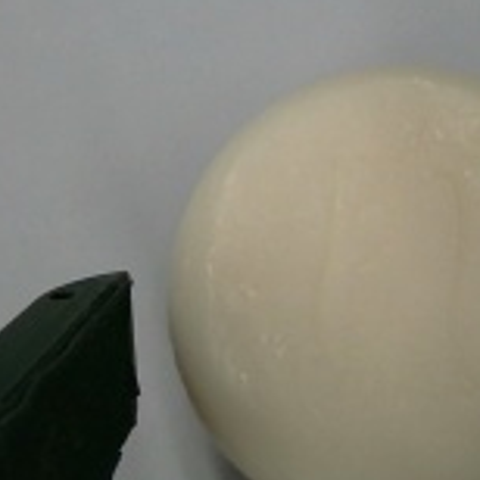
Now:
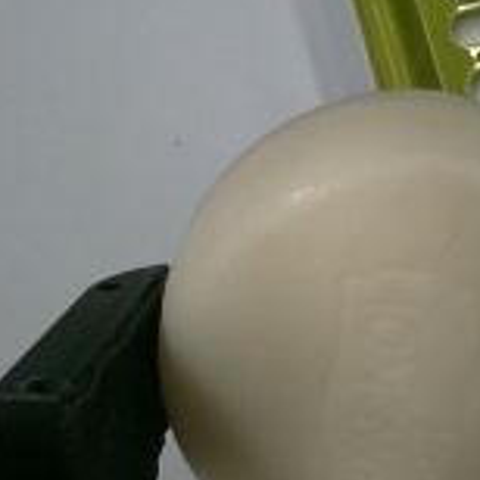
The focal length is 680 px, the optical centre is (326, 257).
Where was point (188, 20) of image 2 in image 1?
out of view
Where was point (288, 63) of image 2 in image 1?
out of view
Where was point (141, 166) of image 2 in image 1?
out of view
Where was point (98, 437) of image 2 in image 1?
on the gripper
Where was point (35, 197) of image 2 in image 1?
out of view
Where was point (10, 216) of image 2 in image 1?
out of view
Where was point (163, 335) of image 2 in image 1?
on the gripper
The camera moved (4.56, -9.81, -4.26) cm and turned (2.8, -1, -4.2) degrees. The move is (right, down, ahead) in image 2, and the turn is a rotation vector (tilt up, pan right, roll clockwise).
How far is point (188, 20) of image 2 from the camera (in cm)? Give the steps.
In image 1: out of view, so can't triangulate
Depth: about 19.7 cm
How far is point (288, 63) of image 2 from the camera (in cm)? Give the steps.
In image 1: out of view, so can't triangulate
Depth: about 19.2 cm
